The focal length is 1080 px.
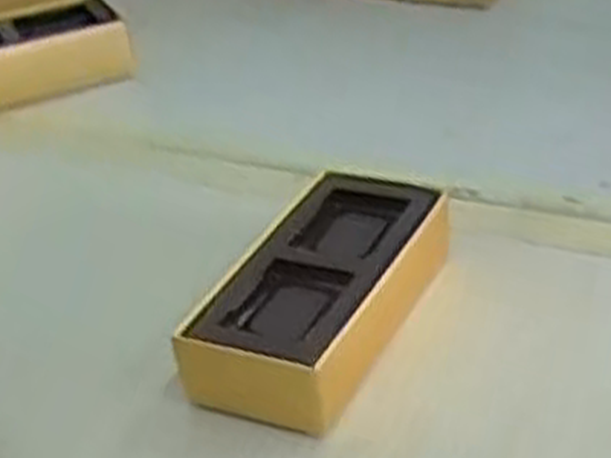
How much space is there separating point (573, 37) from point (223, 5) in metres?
0.229

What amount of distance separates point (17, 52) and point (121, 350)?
244mm

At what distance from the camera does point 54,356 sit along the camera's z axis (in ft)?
1.349

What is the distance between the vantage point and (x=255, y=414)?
36.1cm

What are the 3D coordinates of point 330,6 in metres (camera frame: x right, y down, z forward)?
(0.016, -0.135, 0.676)

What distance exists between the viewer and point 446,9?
642 mm

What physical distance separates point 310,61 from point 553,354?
1.107 feet

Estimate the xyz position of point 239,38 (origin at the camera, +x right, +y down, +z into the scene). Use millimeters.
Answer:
(-40, -117, 692)

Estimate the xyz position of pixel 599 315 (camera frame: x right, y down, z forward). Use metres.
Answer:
(0.110, 0.032, 0.396)

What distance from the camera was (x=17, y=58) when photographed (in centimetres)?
58.9

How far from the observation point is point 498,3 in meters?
0.635

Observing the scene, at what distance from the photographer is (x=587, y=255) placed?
1.398 ft

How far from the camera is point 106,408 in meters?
0.381

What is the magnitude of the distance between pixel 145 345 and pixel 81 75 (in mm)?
242

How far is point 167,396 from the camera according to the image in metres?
0.376

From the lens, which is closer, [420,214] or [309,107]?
[420,214]

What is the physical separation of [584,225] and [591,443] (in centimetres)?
12.4

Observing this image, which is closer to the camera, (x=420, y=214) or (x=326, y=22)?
(x=420, y=214)

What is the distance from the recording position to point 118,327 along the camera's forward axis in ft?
1.357

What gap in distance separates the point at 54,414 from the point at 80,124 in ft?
0.721
